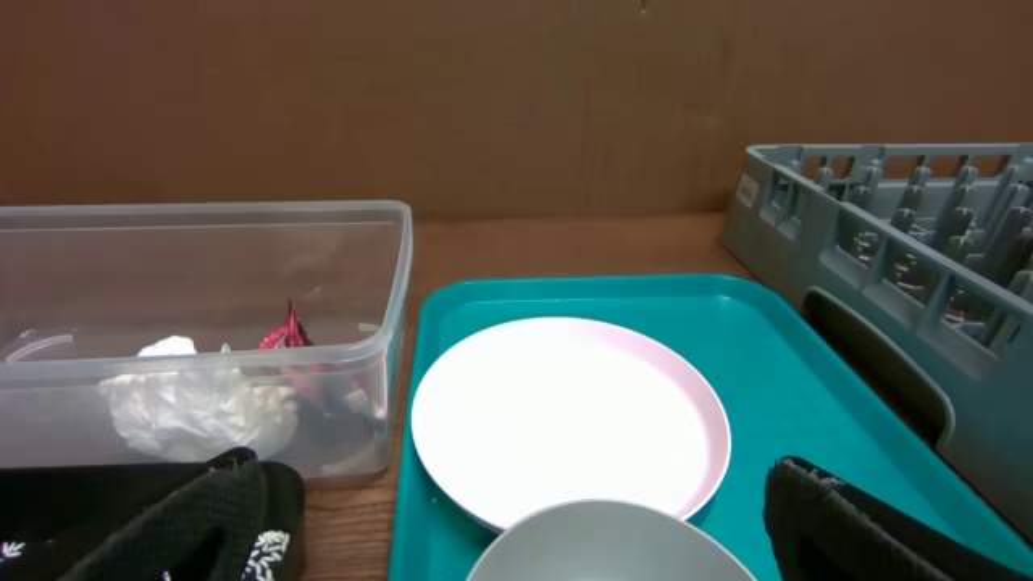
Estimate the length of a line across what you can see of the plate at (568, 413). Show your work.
True size ≈ 18.2 cm
Edges: (413, 430), (723, 411)
Size in pixels = √((723 − 413)² + (430 − 411)²) = 311 px
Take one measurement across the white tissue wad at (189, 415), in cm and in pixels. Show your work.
True size ≈ 8.1 cm
Edges: (113, 419), (294, 410)
Size in pixels = √((294 − 113)² + (419 − 410)²) = 181 px
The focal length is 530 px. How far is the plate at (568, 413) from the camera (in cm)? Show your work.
Depth = focal length × true size ÷ size in pixels = 530 × 18.2 ÷ 311 = 31.0 cm
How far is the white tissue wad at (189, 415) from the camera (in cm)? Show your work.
Depth = focal length × true size ÷ size in pixels = 530 × 8.1 ÷ 181 = 23.7 cm
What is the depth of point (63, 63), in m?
0.49
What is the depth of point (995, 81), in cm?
60.6
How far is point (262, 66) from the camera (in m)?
0.51
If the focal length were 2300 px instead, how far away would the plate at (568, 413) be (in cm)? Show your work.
Depth = focal length × true size ÷ size in pixels = 2300 × 18.2 ÷ 311 = 134.6 cm
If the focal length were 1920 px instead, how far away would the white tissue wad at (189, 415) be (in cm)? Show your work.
Depth = focal length × true size ÷ size in pixels = 1920 × 8.1 ÷ 181 = 85.9 cm
